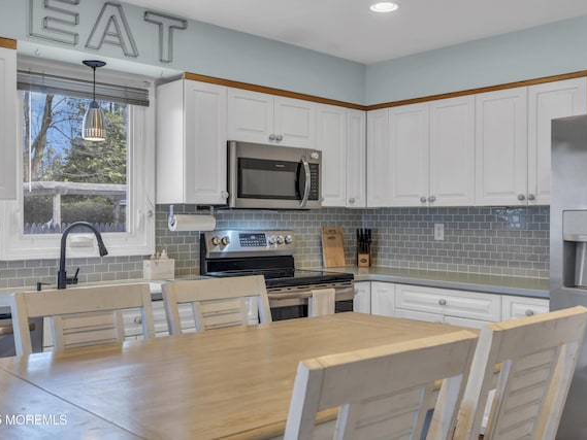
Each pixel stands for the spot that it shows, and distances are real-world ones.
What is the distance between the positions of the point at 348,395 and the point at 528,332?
61cm

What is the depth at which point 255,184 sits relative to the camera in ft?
14.0

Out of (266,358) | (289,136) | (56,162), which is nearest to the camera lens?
(266,358)

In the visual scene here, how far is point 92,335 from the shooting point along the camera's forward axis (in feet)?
7.19

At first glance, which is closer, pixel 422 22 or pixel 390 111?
pixel 422 22

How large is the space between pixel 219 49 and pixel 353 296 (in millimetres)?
1799

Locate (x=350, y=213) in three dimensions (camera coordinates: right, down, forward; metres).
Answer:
(0.46, -0.05, 5.37)

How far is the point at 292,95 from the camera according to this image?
450 cm

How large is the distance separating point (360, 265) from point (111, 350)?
11.2 feet

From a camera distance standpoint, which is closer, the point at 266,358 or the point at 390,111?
the point at 266,358

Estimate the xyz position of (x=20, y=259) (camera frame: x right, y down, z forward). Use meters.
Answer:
(-1.46, 0.21, 3.57)

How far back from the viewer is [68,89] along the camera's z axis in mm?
3792

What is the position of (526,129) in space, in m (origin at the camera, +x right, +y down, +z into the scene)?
(1.42, -0.55, 4.06)

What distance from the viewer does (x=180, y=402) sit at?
4.74 ft

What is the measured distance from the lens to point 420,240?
5.06m

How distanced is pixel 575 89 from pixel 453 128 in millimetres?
837

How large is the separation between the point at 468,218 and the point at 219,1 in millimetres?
2321

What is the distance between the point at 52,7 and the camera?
337 cm

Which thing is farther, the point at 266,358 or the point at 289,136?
the point at 289,136

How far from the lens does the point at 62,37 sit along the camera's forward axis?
342 cm

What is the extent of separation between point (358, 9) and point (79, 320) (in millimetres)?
2424

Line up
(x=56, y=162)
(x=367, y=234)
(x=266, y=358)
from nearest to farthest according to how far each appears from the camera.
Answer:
1. (x=266, y=358)
2. (x=56, y=162)
3. (x=367, y=234)

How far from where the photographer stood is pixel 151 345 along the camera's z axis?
2.07 meters
